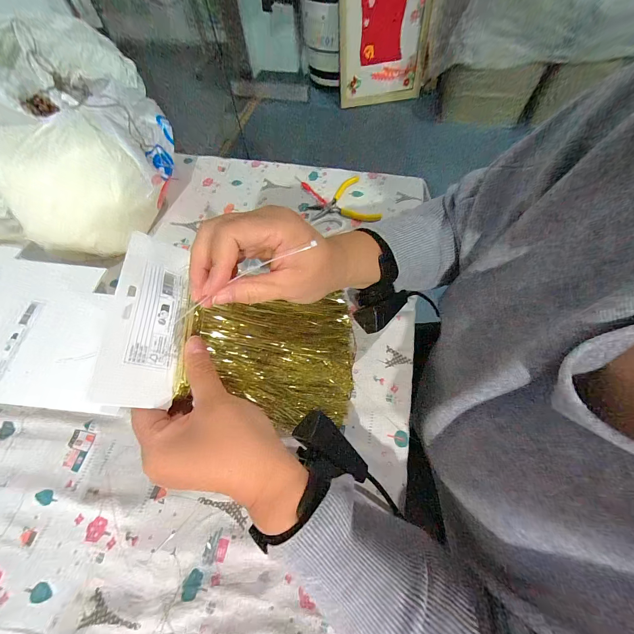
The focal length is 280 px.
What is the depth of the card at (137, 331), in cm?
24.2
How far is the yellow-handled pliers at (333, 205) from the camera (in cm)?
45.9
